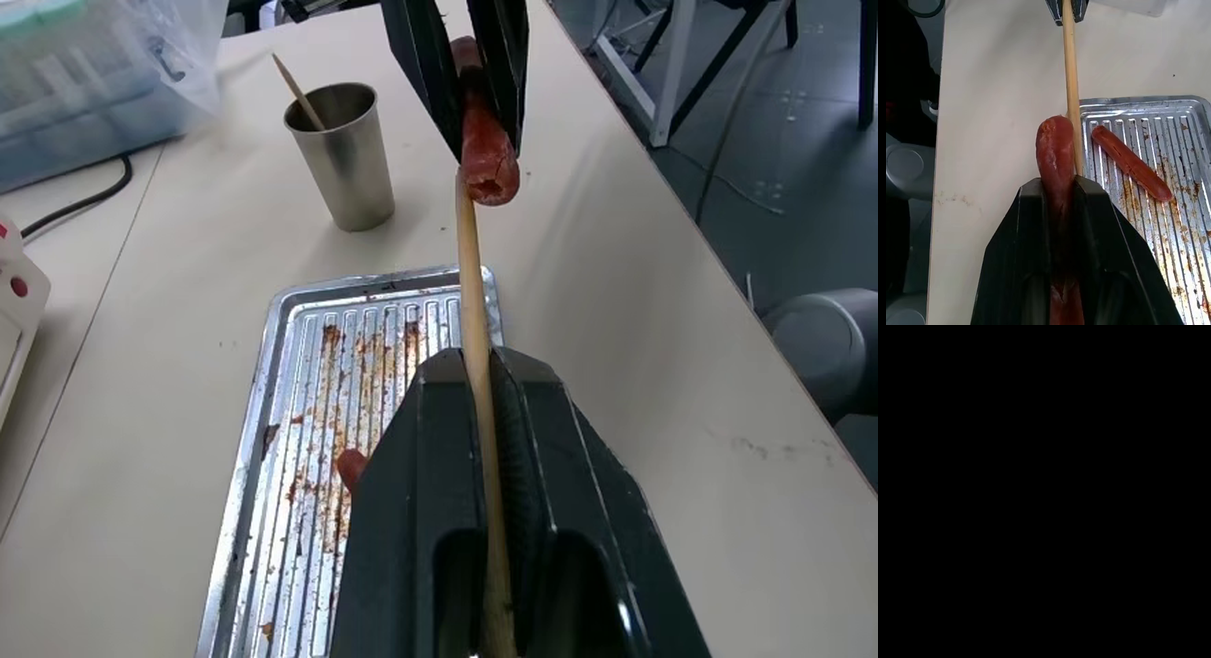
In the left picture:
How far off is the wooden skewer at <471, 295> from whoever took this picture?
Around 11.0 centimeters

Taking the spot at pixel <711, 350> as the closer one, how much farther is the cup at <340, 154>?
Around 6.4 centimeters

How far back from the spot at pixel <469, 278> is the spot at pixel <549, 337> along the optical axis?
Around 18.0 centimeters

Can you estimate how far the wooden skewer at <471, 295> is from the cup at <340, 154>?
Around 25.8 centimeters

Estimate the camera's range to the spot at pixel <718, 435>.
Around 24.2 centimeters

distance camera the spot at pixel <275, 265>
Around 38.0 centimeters

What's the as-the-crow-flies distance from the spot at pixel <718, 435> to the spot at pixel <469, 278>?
Around 18.4 centimeters

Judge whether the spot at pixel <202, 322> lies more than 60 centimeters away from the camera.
No

